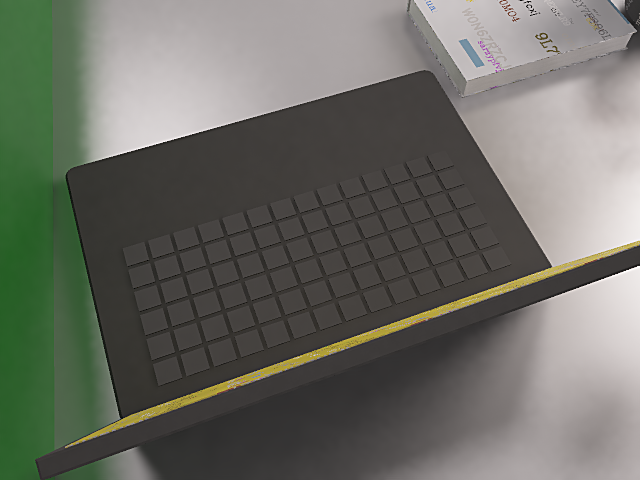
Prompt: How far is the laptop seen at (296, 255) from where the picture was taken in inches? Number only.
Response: 19.5

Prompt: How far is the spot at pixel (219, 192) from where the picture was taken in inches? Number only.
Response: 20.6

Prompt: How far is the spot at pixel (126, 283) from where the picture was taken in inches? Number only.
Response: 19.0

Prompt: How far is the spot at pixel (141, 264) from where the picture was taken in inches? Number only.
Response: 19.3

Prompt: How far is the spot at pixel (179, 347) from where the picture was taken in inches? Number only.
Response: 18.0

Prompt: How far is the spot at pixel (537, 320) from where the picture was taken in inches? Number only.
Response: 19.1

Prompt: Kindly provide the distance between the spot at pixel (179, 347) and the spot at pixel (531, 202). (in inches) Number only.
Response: 11.5

